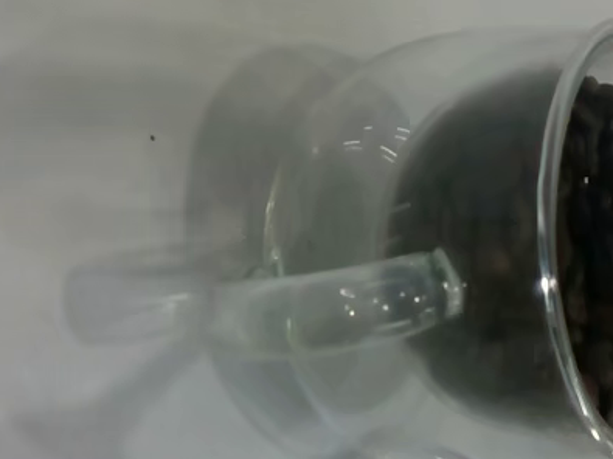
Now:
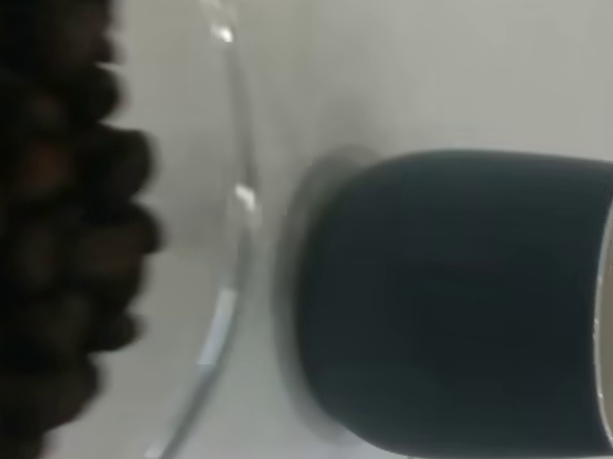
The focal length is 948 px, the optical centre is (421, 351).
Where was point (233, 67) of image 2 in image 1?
hidden
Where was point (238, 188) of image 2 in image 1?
hidden
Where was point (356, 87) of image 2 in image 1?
out of view
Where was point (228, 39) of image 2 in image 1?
hidden
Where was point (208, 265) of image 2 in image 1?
hidden
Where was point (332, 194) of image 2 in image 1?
out of view
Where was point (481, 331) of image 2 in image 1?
out of view
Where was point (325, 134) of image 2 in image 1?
out of view
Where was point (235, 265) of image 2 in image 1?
hidden
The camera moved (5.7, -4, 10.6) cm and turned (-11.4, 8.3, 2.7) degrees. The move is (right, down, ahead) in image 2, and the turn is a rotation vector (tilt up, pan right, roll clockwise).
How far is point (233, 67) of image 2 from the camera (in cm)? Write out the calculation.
In image 1: hidden, so can't triangulate
Depth by eye ≈ 24.5 cm
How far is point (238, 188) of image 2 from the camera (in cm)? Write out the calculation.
In image 1: hidden, so can't triangulate
Depth by eye ≈ 24.8 cm
